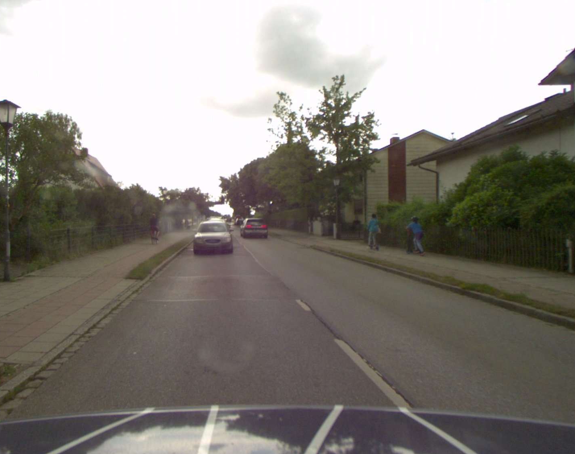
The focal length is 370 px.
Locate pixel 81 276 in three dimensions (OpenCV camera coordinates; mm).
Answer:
(-5650, 1368, 9094)

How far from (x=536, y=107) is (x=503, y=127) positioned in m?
3.44

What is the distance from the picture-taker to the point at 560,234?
34.0 ft

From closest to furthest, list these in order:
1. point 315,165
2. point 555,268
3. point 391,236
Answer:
point 555,268 → point 391,236 → point 315,165

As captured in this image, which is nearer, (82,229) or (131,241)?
(82,229)

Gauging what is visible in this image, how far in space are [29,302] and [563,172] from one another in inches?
593

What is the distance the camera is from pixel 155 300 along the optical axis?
715 centimetres

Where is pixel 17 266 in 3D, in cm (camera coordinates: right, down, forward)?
(-820, 121, 971)

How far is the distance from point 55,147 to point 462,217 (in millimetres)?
12759

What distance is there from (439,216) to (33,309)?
13595 mm

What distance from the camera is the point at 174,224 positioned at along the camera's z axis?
40.4 meters

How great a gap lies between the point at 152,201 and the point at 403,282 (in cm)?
2128

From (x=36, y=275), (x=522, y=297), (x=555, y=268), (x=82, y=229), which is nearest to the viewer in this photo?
(x=522, y=297)

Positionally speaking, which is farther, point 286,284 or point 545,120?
point 545,120

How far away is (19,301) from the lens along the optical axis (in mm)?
6382

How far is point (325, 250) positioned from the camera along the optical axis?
17236 millimetres

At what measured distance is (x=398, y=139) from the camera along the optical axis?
123 feet

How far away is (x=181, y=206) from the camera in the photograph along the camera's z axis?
132 ft

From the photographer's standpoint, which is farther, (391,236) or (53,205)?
(391,236)

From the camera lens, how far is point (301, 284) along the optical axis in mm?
9337

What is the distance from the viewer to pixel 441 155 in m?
20.7

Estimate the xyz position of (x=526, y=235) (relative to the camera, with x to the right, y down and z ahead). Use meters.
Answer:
(5.82, 0.20, 10.73)

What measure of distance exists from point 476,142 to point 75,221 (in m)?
18.2
